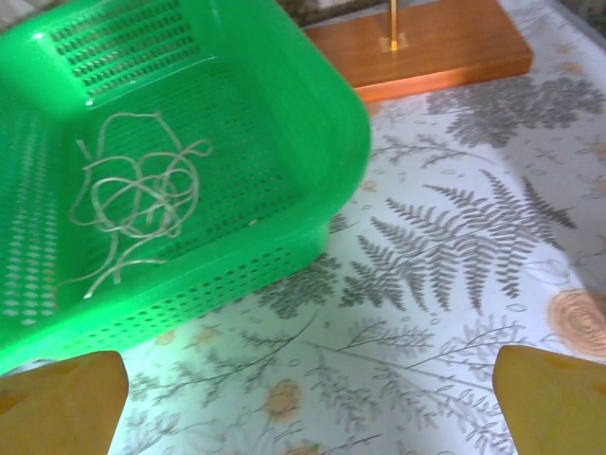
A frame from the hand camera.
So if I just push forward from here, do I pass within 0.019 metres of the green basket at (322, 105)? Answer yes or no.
no

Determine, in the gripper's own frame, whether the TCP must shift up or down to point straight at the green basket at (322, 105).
up

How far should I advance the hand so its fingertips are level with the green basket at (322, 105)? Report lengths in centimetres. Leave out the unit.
14.7

